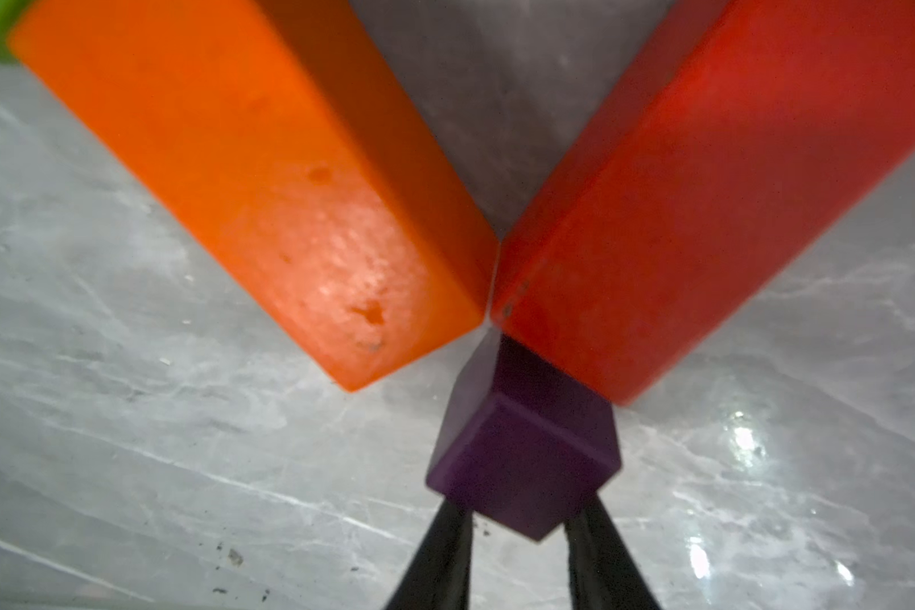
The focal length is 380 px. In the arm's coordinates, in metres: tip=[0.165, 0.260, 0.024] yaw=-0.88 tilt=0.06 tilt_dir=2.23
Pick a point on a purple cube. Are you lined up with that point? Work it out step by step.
Purple cube: at (524, 455)
Going straight down, the gripper lands at: (508, 434)
Gap right in the picture ≈ 0.005 m
Gap up in the picture ≈ 0.028 m (as if seen from straight overhead; perspective puts the point's pixel below the landing spot)
Picture right, in the arm's axes = (cos(yaw), sin(yaw)) = (cos(-0.88), sin(-0.88)) = (0.637, -0.771)
Picture up, in the arm's axes = (-sin(yaw), cos(yaw)) = (0.771, 0.637)
Move = gap right × picture right + gap up × picture up = 0.005 × (0.637, -0.771) + 0.028 × (0.771, 0.637) = (0.025, 0.014) m
Target = tip + move = (0.165, 0.260) + (0.025, 0.014) = (0.190, 0.274) m
Length of the move = √(0.025² + 0.014²) = 0.029 m
Lined up (within 0.02 m)? 0.029 ≥ 0.02, so no
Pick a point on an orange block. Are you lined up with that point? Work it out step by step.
Orange block: at (206, 52)
Going straight down, the gripper lands at: (508, 434)
Gap right in the picture ≈ -0.035 m
Gap up in the picture ≈ 0.090 m
Picture right, in the arm's axes = (cos(yaw), sin(yaw)) = (cos(-0.88), sin(-0.88)) = (0.637, -0.771)
Picture up, in the arm's axes = (-sin(yaw), cos(yaw)) = (0.771, 0.637)
Move = gap right × picture right + gap up × picture up = -0.035 × (0.637, -0.771) + 0.090 × (0.771, 0.637) = (0.047, 0.084) m
Target = tip + move = (0.165, 0.260) + (0.047, 0.084) = (0.212, 0.344) m
Length of the move = √(0.047² + 0.084²) = 0.096 m
Lined up (within 0.02 m)? 0.096 ≥ 0.02, so no
